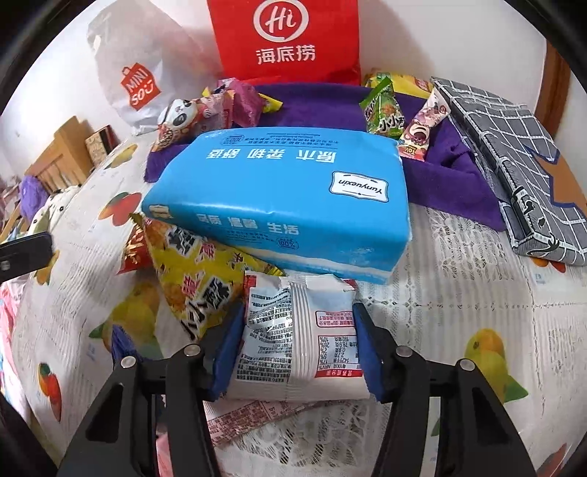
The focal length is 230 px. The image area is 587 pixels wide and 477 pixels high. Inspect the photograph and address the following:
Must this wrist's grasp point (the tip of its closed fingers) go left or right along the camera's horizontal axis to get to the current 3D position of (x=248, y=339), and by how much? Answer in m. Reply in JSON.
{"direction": "left", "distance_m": 0.024}

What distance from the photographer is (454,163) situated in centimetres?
16.1

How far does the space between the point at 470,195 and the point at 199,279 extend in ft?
0.666

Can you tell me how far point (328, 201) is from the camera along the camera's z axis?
0.098 meters

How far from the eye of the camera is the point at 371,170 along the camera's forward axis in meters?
0.104

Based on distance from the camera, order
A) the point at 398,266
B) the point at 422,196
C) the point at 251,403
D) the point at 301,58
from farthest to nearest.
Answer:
the point at 301,58 → the point at 422,196 → the point at 398,266 → the point at 251,403

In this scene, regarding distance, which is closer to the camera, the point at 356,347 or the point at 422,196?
the point at 356,347

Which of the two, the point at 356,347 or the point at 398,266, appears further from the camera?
the point at 398,266

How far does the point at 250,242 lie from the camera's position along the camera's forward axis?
12.1cm

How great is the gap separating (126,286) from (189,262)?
10.2 centimetres

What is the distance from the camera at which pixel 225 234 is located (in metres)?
0.120

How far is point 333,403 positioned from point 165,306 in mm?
125

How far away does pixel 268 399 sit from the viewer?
0.282 feet

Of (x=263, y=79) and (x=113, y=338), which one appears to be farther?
(x=263, y=79)

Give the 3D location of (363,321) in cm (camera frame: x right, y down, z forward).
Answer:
(3.0, 3.3, 9.7)

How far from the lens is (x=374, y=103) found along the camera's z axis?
20.6cm

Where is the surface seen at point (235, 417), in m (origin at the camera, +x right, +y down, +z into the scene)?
(-0.029, 0.079, 0.081)

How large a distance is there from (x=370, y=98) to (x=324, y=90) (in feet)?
0.309

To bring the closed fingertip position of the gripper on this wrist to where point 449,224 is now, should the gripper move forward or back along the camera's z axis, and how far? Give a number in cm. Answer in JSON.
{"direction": "forward", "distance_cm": 2.5}

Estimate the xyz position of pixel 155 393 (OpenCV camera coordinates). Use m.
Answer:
(-0.054, 0.054, 0.059)

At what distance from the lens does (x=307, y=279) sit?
12.9 centimetres

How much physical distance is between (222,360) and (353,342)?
2.37 inches

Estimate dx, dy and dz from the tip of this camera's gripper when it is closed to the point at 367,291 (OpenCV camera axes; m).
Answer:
(0.041, -0.011, 0.002)

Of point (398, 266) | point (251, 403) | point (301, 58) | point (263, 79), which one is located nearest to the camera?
point (251, 403)

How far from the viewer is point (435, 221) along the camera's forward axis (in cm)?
15.7

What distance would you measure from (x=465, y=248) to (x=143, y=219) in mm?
212

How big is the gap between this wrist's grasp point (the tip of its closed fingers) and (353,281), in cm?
3.7
